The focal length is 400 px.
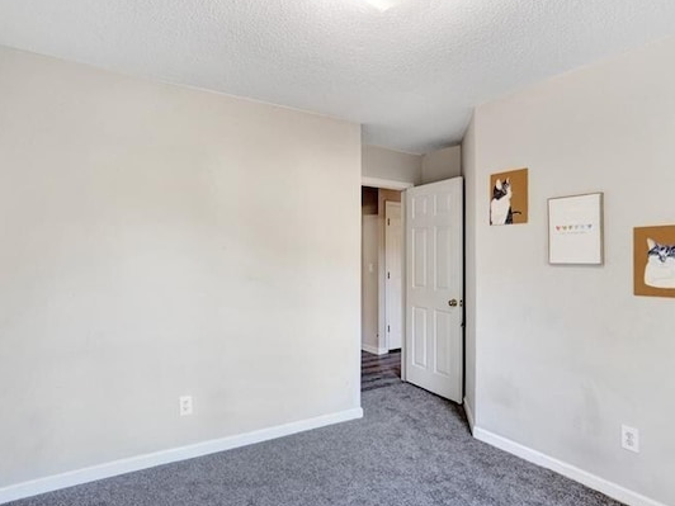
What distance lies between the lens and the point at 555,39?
207cm

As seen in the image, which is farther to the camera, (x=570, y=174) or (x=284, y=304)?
(x=284, y=304)

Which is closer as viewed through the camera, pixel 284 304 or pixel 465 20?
pixel 465 20

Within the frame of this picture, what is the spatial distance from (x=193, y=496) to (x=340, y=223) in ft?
6.77

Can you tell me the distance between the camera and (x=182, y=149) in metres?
2.54

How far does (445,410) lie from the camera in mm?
3450

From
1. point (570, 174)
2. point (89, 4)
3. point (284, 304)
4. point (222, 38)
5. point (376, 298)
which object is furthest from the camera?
point (376, 298)

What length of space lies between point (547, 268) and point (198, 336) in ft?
7.44

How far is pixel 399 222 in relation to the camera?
17.6ft

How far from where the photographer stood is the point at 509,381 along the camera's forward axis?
2753 millimetres

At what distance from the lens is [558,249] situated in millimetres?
2474

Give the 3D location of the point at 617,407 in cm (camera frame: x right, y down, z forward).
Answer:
(150, 83, 222)

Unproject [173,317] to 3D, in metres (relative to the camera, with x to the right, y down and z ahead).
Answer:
(-1.05, 0.41, 2.50)

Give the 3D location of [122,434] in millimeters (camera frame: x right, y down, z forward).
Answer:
(-1291, 1087, 2337)

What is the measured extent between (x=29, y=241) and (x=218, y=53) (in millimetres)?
1446

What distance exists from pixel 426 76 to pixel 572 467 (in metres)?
2.47

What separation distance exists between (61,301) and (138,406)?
78 cm

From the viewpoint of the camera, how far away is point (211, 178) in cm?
265

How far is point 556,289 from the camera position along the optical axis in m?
2.50

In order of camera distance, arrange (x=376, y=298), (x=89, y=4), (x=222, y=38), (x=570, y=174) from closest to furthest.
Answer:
(x=89, y=4) → (x=222, y=38) → (x=570, y=174) → (x=376, y=298)

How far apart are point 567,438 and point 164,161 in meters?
2.97

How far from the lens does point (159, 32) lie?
76.0 inches

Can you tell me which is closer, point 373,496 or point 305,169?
point 373,496
